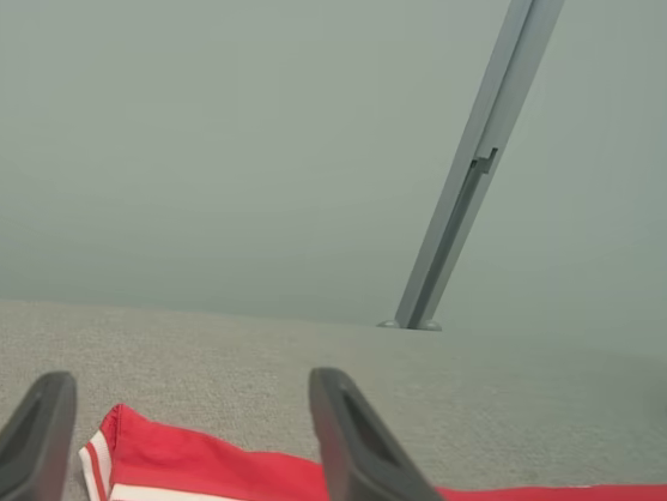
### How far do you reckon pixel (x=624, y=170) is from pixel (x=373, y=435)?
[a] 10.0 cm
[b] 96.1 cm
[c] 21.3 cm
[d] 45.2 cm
[b] 96.1 cm

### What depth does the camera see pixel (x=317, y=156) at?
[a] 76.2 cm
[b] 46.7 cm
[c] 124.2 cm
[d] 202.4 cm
[a] 76.2 cm

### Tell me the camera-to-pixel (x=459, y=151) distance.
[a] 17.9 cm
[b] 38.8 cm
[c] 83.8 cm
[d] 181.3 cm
[c] 83.8 cm

